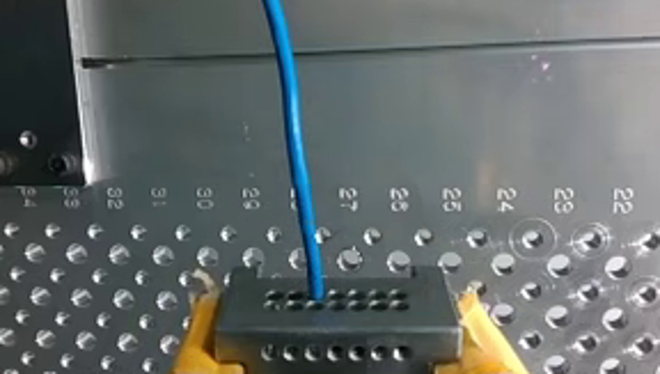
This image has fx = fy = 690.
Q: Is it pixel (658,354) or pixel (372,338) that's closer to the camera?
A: Pixel (372,338)
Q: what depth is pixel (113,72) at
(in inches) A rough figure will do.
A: 11 inches
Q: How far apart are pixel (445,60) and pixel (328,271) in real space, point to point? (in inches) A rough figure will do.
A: 4 inches
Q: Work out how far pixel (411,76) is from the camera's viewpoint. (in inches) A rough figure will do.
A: 10 inches
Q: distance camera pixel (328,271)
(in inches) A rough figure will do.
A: 11 inches
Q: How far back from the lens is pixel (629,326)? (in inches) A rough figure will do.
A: 10 inches
